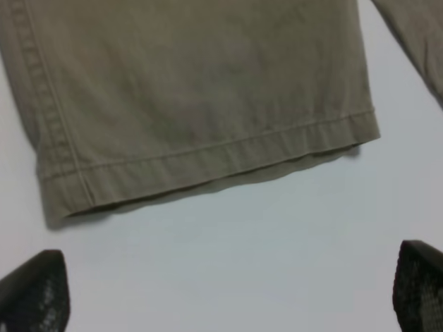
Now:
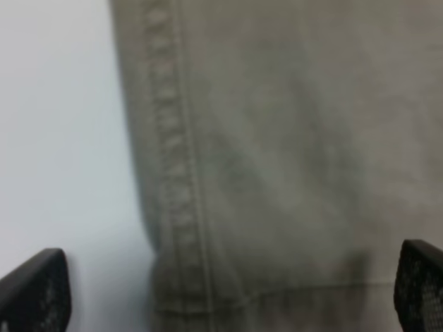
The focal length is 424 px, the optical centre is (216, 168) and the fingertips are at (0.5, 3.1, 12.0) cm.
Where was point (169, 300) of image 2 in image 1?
[52, 165]
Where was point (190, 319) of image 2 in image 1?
[66, 175]
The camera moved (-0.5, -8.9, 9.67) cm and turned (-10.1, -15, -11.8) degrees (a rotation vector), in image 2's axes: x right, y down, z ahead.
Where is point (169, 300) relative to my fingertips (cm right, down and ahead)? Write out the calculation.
Same point in image 1: (52, 165)
Lens distortion: small
With the camera's turn undone = (52, 165) rotated by (10.1, 15, 11.8) degrees = (179, 71)
Parallax in y = 71 - 300 = -229 px
Pixels from centre = 71 - 168 = -97 px
Depth = (focal length * move down - pixels from centre * move ahead) / parallax = (424 * (-8.9) - (-97) * 9.67) / (-229) = (-3773.6 - (-937.99)) / (-229) = -2835.61 / (-229) = 12.4 cm
Right of the camera = (x - centre x) * depth / focal length = (169 - 216) * 12.4 / 424 = -1.4 cm
Down from the camera = (y - centre y) * depth / focal length = (300 - 168) * 12.4 / 424 = 3.9 cm
Offset = (right, down, depth) - fingertips = (-1.4, 3.9, 12.4) - (0.5, 3.1, 12.0) = (-1.9, 0.8, 0.4) cm
Between the fingers? yes
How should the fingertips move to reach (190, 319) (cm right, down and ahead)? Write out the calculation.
Same point in image 1: (66, 175)
Lens distortion: small
With the camera's turn undone = (66, 175) rotated by (10.1, 15, 11.8) degrees = (190, 83)
Parallax in y = 83 - 319 = -236 px
Pixels from centre = 83 - 168 = -85 px
Depth = (focal length * move down - pixels from centre * move ahead) / parallax = (424 * (-8.9) - (-85) * 9.67) / (-236) = (-3773.6 - (-821.95)) / (-236) = -2951.65 / (-236) = 12.5 cm
Right of the camera = (x - centre x) * depth / focal length = (190 - 216) * 12.5 / 424 = -0.8 cm
Down from the camera = (y - centre y) * depth / focal length = (319 - 168) * 12.5 / 424 = 4.5 cm
Offset = (right, down, depth) - fingertips = (-0.8, 4.5, 12.5) - (0.5, 3.1, 12.0) = (-1.3, 1.4, 0.5) cm
Between the fingers? maybe
